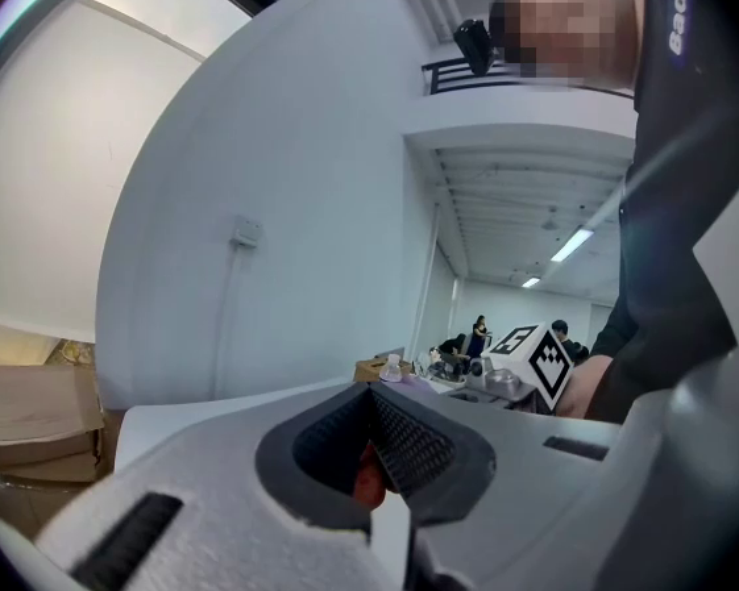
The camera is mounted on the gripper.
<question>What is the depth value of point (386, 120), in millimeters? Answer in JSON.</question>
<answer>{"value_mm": 1117}</answer>
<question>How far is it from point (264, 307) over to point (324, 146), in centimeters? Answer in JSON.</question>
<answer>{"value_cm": 72.4}</answer>
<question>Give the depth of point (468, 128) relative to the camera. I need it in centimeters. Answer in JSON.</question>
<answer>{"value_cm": 103.9}</answer>
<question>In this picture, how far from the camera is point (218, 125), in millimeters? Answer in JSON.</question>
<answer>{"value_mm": 367}</answer>
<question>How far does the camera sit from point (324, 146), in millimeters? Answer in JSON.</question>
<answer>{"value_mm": 732}</answer>
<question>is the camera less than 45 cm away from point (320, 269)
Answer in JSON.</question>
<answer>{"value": false}</answer>
